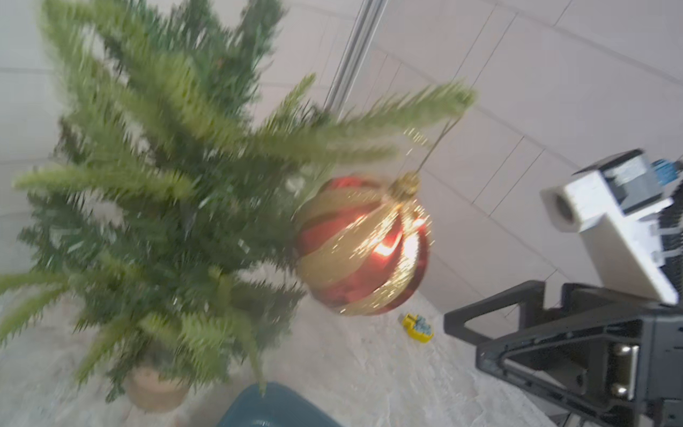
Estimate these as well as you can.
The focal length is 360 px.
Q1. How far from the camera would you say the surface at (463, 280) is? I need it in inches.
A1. 31.2 inches

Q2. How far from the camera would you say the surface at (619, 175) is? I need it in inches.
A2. 9.9 inches

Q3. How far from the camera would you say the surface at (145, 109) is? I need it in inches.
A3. 6.8 inches

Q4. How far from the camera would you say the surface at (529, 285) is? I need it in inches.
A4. 12.5 inches

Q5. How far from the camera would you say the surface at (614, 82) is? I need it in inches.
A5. 25.4 inches

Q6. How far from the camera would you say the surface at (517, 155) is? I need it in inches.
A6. 28.4 inches

